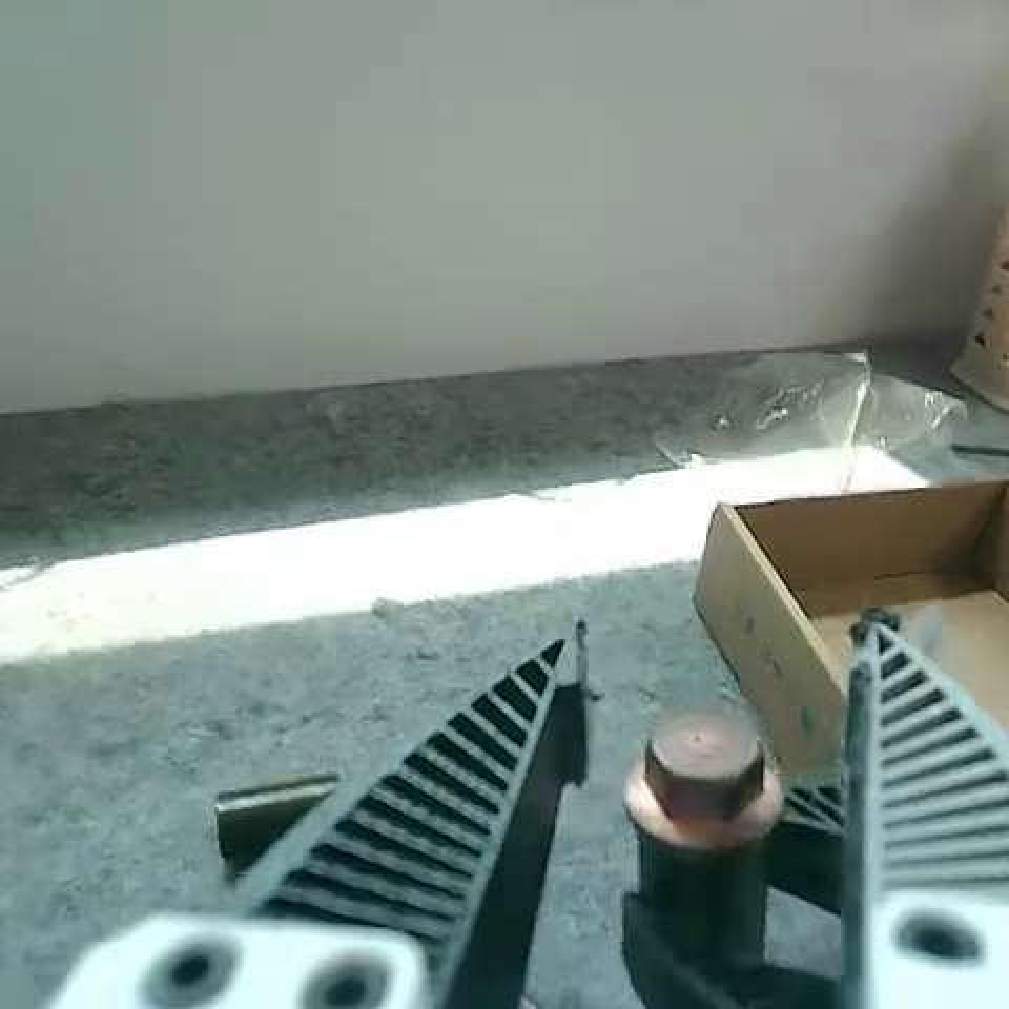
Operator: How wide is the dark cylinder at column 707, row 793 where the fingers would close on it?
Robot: 0.6 in
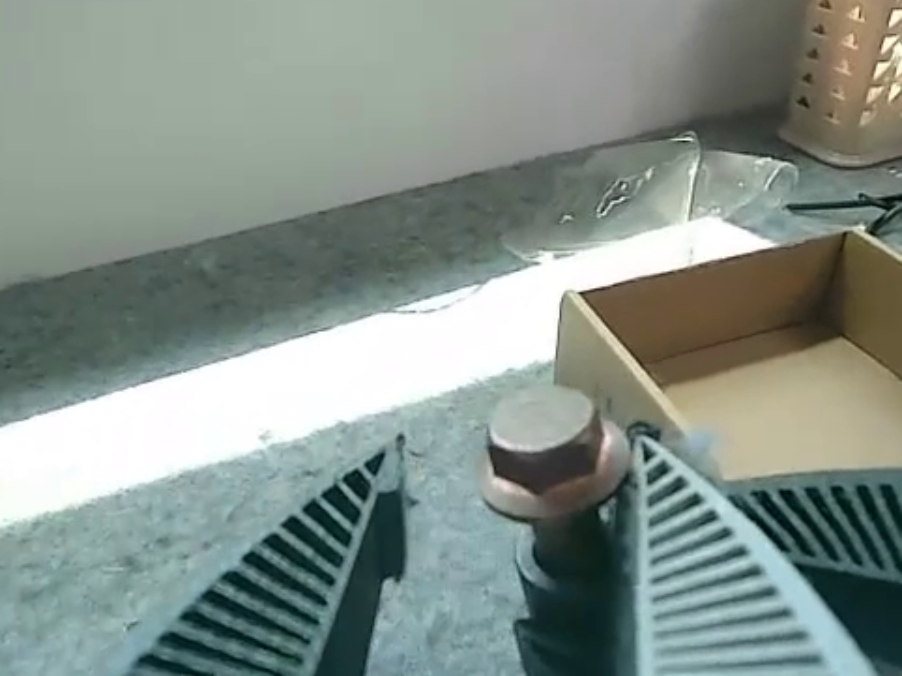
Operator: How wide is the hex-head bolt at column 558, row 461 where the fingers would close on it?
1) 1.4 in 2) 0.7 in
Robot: 2
